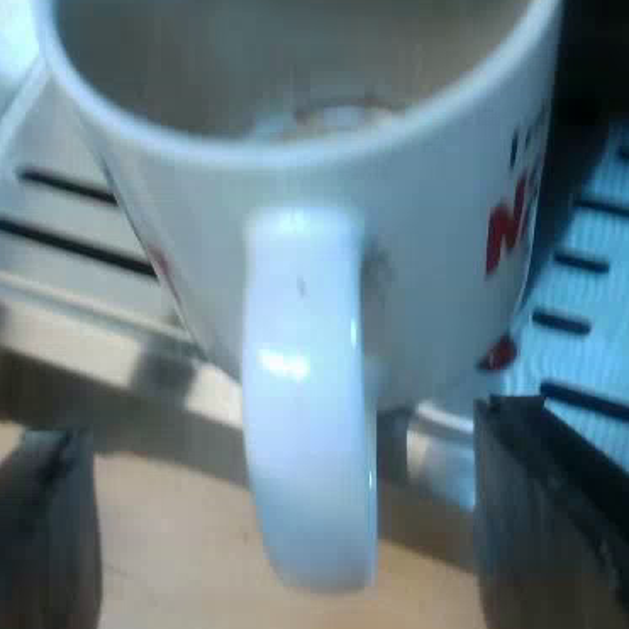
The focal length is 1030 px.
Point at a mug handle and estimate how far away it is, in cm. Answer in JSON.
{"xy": [311, 412], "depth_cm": 13.9}
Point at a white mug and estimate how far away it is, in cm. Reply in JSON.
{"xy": [299, 22], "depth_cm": 21.9}
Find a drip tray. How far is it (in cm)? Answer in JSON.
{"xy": [12, 302], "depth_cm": 24.9}
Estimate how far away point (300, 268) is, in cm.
14.8
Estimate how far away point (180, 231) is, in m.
0.167
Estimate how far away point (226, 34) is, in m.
0.216
